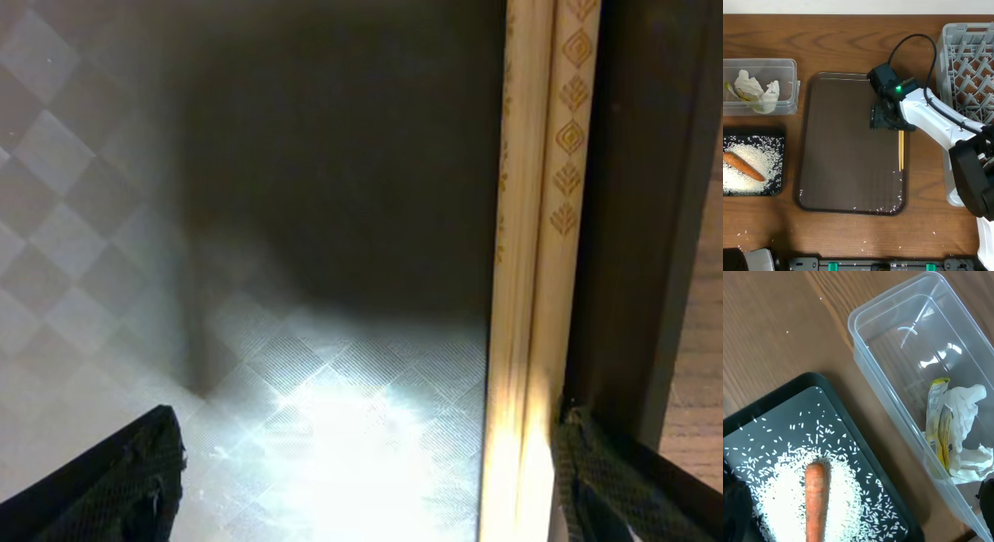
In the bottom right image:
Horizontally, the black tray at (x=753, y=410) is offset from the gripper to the left.
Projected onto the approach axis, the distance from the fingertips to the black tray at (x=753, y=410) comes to 21.0 cm.
